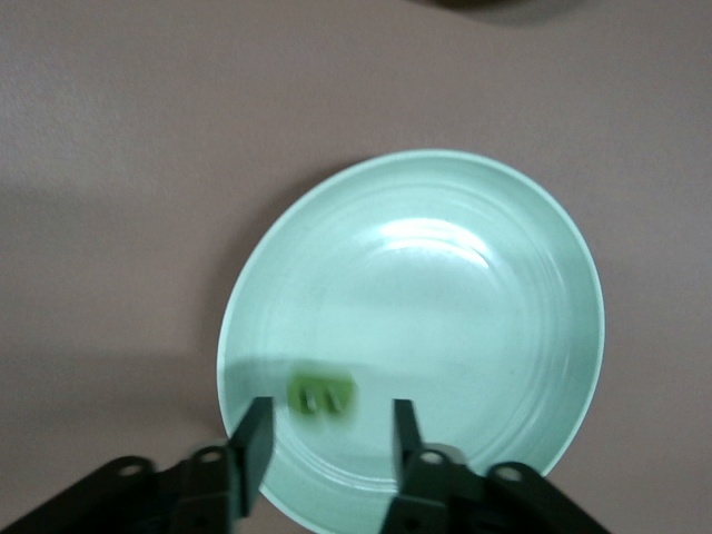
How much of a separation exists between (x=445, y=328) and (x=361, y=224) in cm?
7.2

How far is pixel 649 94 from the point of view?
0.797 ft

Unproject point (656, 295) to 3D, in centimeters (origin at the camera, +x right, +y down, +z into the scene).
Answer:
(18.5, 1.5, 26.6)

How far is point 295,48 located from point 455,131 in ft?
0.285

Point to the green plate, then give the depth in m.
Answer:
(522, 333), 0.237 m

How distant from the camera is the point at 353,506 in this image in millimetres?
218

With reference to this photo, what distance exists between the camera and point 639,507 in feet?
0.953

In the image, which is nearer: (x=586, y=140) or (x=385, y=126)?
(x=385, y=126)

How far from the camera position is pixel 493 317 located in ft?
0.763

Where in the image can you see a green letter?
[323,395]

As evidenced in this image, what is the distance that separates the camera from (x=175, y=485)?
11.0 cm

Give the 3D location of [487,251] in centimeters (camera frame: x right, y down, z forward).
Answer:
(6.7, -1.0, 22.4)

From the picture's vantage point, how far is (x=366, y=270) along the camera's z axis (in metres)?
0.212

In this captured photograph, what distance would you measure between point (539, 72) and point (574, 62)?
0.074 ft

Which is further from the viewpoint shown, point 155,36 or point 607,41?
point 607,41

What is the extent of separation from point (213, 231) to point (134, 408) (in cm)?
9.1

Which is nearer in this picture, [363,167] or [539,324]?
[363,167]

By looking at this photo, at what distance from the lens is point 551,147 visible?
0.764 feet

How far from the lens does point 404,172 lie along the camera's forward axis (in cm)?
19.5
